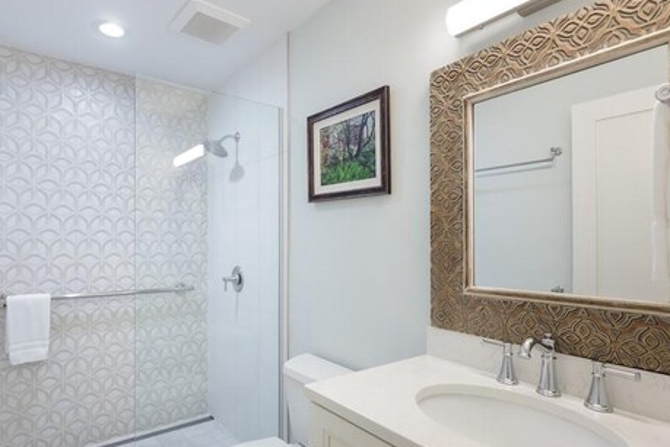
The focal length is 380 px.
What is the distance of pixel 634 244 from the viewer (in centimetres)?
102

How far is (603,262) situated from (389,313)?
2.37 ft

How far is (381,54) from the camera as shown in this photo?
5.33 feet

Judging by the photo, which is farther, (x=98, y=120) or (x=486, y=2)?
(x=98, y=120)

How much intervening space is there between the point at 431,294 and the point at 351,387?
18.8 inches

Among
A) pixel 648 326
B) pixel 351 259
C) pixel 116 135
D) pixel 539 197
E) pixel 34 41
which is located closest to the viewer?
pixel 648 326

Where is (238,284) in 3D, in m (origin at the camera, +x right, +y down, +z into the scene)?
(-0.56, 0.35, 2.13)

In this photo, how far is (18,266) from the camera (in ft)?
6.60

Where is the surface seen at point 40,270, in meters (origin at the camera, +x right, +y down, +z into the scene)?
(-1.75, 0.28, 2.08)

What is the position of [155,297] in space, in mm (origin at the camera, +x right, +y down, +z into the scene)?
(-1018, 418, 2036)

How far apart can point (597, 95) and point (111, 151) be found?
248 cm

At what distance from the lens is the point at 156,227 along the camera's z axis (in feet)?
6.84

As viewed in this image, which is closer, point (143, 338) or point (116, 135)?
point (143, 338)

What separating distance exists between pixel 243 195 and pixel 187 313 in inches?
29.2

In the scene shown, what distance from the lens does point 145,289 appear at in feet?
6.67

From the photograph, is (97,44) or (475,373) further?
(97,44)

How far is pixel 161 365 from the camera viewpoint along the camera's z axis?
2011 millimetres

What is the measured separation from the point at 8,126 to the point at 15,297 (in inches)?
38.3

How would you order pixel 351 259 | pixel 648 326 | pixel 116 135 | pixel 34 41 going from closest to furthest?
pixel 648 326
pixel 351 259
pixel 34 41
pixel 116 135

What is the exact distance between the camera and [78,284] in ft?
7.21

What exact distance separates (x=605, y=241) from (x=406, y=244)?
604mm

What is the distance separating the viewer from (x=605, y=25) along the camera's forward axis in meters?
1.06

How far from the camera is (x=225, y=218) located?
2141mm
